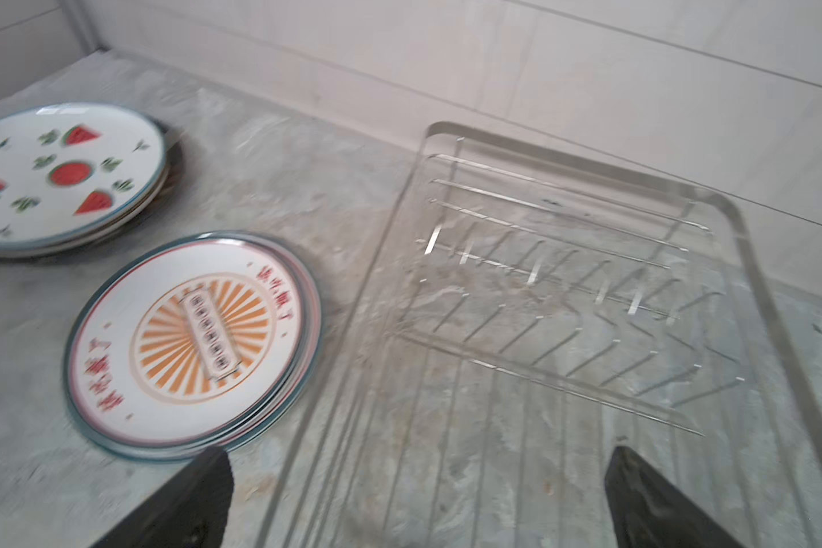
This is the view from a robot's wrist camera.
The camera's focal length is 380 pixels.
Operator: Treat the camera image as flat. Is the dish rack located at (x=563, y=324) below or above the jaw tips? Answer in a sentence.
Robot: The dish rack located at (x=563, y=324) appears above the jaw tips in the camera image.
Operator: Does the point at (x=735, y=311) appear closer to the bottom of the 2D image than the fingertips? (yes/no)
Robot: No.
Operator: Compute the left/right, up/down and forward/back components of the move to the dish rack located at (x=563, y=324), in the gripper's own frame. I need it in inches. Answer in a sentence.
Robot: Shift 6.5 inches to the right, 6.1 inches down and 10.2 inches forward.
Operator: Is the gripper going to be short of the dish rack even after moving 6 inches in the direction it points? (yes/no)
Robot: Yes
